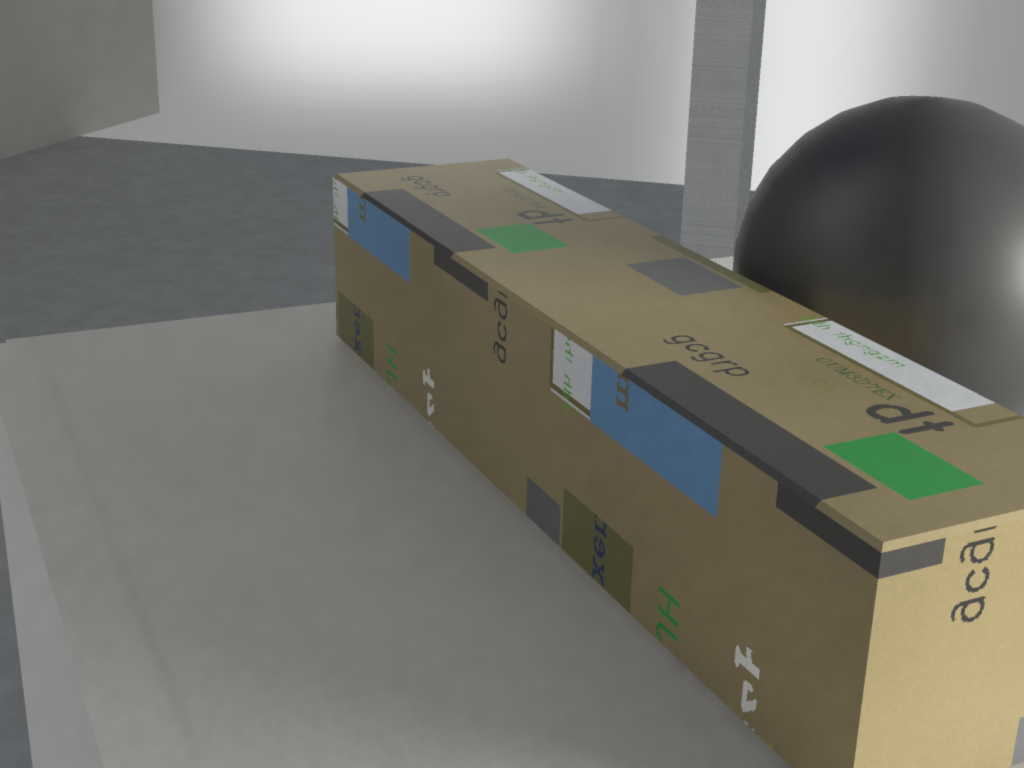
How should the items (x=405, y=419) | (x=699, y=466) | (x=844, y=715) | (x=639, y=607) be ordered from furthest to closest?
1. (x=405, y=419)
2. (x=639, y=607)
3. (x=699, y=466)
4. (x=844, y=715)

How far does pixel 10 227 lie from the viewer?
434.1 cm

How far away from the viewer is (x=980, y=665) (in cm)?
17.9

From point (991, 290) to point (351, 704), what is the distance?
125 millimetres

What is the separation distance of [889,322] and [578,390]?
5.8 cm

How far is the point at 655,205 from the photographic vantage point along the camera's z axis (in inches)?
186.42

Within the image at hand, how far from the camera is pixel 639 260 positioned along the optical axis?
265 millimetres

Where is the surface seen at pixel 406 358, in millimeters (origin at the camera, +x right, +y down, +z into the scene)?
(-21, -5, 295)

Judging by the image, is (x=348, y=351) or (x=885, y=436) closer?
(x=885, y=436)

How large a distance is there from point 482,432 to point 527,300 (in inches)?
1.29

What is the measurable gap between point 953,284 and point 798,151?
41mm

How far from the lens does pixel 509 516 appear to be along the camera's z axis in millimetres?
254

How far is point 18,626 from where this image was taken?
33.9 cm

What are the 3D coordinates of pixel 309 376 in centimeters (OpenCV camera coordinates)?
(-4.3, -0.2, 31.2)

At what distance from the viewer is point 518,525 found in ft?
0.822

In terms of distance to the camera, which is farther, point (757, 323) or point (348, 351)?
point (348, 351)

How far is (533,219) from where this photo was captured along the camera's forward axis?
289mm

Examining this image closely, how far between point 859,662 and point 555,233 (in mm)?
129

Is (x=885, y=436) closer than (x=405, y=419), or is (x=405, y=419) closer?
(x=885, y=436)

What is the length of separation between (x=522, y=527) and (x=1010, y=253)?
9.4 cm

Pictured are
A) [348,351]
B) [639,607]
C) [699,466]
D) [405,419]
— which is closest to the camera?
[699,466]

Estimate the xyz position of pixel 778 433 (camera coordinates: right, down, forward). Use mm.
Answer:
(35, 7, 193)

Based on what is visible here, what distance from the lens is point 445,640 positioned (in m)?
0.216
